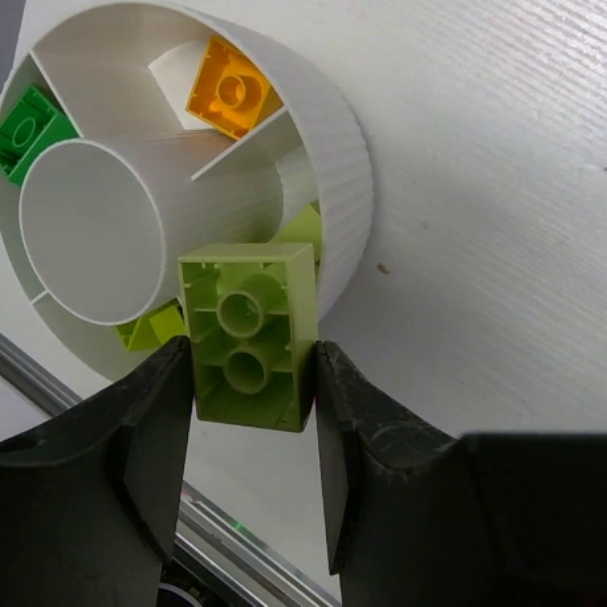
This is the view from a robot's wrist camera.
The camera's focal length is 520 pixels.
If this shot were displayed unmirrored, unlike a selfie preview, is the lime green lego @ column 249, row 294 on the right or left of the lime green brick @ column 149, row 331?

right

Panning which way, right or left, would bring the lime green brick @ column 149, row 331 through the centre of the view before it exits?

left

